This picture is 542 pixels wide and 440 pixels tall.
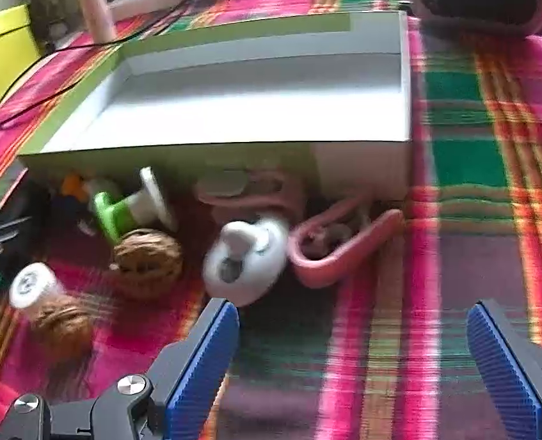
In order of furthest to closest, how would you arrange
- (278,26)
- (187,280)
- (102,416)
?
(278,26), (187,280), (102,416)

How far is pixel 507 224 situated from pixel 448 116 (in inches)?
3.24

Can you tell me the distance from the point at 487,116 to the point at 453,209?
0.08 meters

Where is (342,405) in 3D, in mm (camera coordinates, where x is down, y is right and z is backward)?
(63, 22, -122)

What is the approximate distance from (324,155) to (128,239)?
0.296ft

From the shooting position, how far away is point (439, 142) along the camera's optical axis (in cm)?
18.9

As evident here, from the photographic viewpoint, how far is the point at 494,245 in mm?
143

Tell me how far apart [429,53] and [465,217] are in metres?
0.16

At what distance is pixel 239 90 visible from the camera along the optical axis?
0.863ft

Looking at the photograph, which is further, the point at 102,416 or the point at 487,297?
the point at 487,297

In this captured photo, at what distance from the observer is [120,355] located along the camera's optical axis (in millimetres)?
154

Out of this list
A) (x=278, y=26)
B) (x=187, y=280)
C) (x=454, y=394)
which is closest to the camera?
(x=454, y=394)

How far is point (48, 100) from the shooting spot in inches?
13.78

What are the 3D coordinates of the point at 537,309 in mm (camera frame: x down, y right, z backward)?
(36, 98, -121)

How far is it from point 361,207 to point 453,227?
0.04 meters

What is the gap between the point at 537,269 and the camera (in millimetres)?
131

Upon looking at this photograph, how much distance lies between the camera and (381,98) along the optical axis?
222mm

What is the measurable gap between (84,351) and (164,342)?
4.1 cm

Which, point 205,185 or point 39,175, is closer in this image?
point 205,185

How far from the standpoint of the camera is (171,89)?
29.0cm

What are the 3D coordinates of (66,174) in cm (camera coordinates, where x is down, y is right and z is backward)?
(-2.5, -12.6, -21.7)

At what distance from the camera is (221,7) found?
1.355 feet
